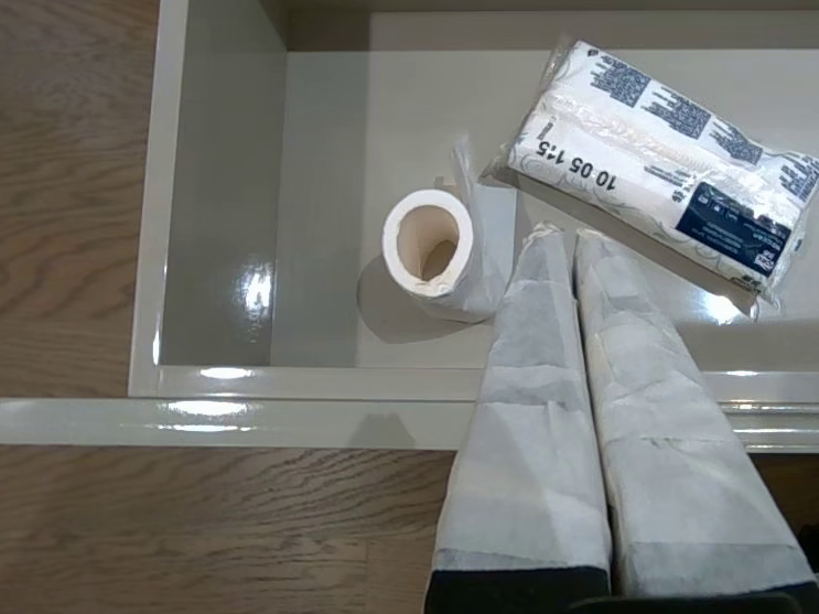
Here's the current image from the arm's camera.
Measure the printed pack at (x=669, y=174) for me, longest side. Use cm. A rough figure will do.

19 centimetres end to end.

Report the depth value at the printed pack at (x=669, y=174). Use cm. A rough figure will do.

It's 46 centimetres away.

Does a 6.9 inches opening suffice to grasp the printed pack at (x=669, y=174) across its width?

Yes

